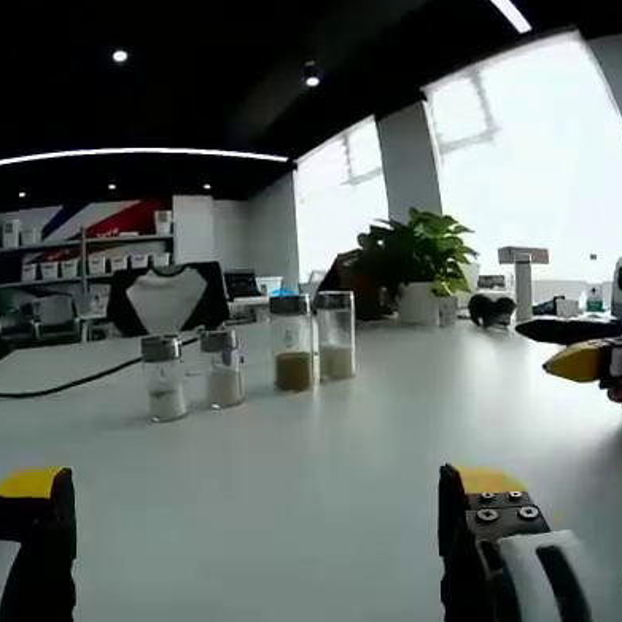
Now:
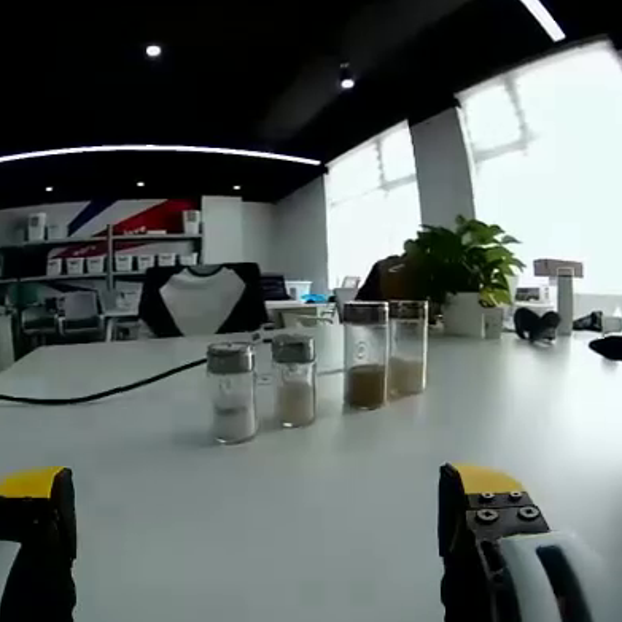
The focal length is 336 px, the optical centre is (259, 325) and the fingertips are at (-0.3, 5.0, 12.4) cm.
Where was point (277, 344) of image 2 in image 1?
[204, 335]
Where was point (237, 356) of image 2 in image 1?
[164, 346]
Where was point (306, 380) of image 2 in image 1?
[231, 367]
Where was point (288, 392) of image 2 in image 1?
[217, 377]
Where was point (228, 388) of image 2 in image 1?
[163, 376]
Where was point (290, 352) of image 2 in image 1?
[212, 341]
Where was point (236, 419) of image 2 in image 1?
[165, 400]
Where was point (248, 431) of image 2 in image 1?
[179, 411]
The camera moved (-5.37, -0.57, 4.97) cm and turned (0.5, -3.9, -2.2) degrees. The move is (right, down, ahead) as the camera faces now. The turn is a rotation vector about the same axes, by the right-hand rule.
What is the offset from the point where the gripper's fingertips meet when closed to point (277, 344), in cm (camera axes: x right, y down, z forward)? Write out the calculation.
In image 1: (204, 335)
Lens distortion: small
Corrected for the turn = (204, 335) rotated by (-0.5, 3.9, 2.2) degrees = (227, 336)
Shift in x = 227 - 277 = -50 px
Pixels from centre = 227 - 259 = -32 px
Depth = (focal length · move right - pixels from centre · move ahead) / shift = (336 · (-5.37) - (-32) · 4.97) / (-50) = (-1804.32 - (-159.04)) / (-50) = -1645.28 / (-50) = 32.9 cm
Right of the camera = (x - centre x) · depth / focal length = (277 - 259) · 32.9 / 336 = 1.8 cm
Down from the camera = (y - centre y) · depth / focal length = (344 - 325) · 32.9 / 336 = 1.9 cm
Offset = (right, down, depth) - fingertips = (1.8, 1.9, 32.9) - (-0.3, 5.0, 12.4) = (2.1, -3.1, 20.5) cm
Between the fingers? no
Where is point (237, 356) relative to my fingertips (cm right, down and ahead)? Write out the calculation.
In image 1: (164, 346)
Lens distortion: small
Corrected for the turn = (164, 346) rotated by (-0.5, 3.9, 2.2) degrees = (187, 345)
Shift in x = 187 - 237 = -50 px
Pixels from centre = 187 - 259 = -72 px
Depth = (focal length · move right - pixels from centre · move ahead) / shift = (336 · (-5.37) - (-72) · 4.97) / (-50) = (-1804.32 - (-357.84)) / (-50) = -1446.48 / (-50) = 28.9 cm
Right of the camera = (x - centre x) · depth / focal length = (237 - 259) · 28.9 / 336 = -1.9 cm
Down from the camera = (y - centre y) · depth / focal length = (356 - 325) · 28.9 / 336 = 2.7 cm
Offset = (right, down, depth) - fingertips = (-1.9, 2.7, 28.9) - (-0.3, 5.0, 12.4) = (-1.6, -2.3, 16.5) cm
Between the fingers? no
